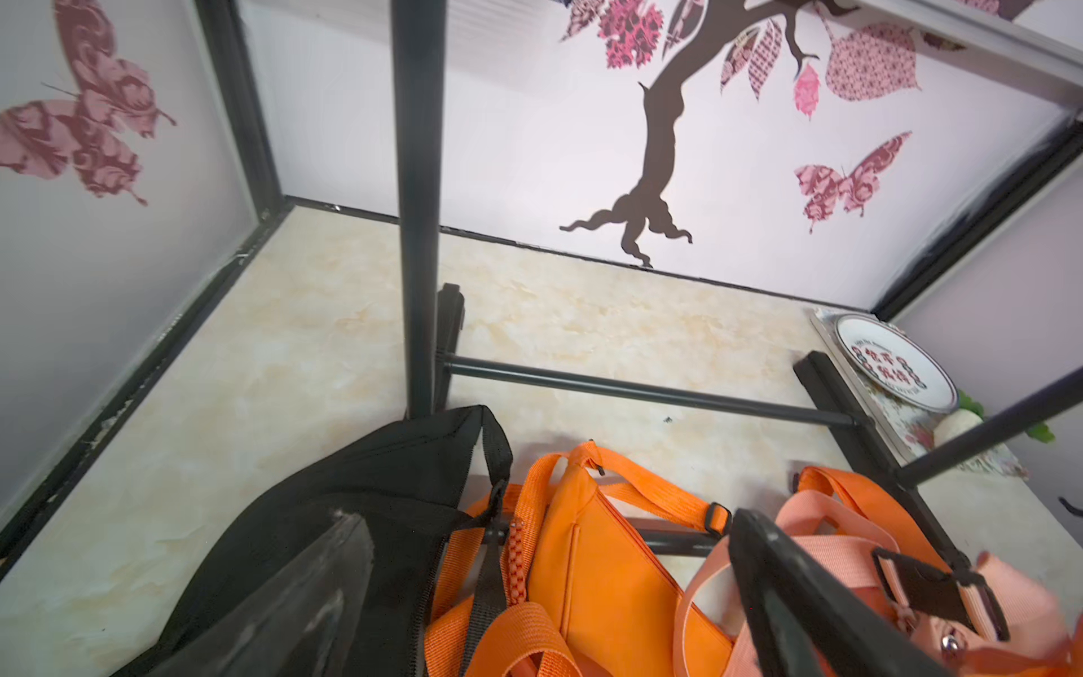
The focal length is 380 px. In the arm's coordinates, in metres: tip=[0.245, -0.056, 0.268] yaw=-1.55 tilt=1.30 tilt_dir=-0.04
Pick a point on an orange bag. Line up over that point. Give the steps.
Orange bag: at (595, 616)
Going straight down, the gripper lands at: (479, 656)
Error right in the picture ≈ 0.087 m
Error up in the picture ≈ 0.031 m
Picture right, in the arm's axes = (cos(yaw), sin(yaw)) = (cos(-1.55), sin(-1.55)) = (0.021, -1.000)
Picture up, in the arm's axes = (-sin(yaw), cos(yaw)) = (1.000, 0.021)
Move = error right × picture right + error up × picture up = 0.087 × (0.021, -1.000) + 0.031 × (1.000, 0.021) = (0.033, -0.086) m
New position = tip + move = (0.245, -0.056) + (0.033, -0.086) = (0.278, -0.142) m
Distance to move = √(0.033² + (-0.086)²) = 0.092 m
Lined up before the move (within 0.02 m)? 0.092 ≥ 0.02, so no
